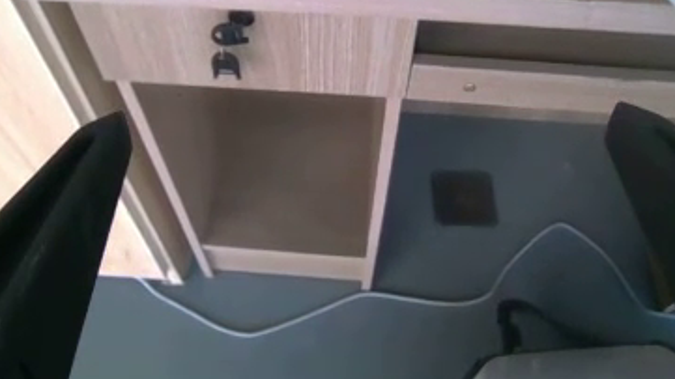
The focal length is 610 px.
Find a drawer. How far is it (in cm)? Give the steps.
Position in the image: (311, 53)
Opposite edges: (88, 41), (409, 58)
Apparent size = sqrt((409 - 88)^2 + (58 - 41)^2) = 321 px
True size: about 29.4 cm
Distance = focal length * true size / apparent size = 610 * 29.4 / 321 = 55.9 cm
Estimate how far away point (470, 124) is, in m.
1.281
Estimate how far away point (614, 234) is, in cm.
114.4
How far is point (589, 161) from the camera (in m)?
1.227
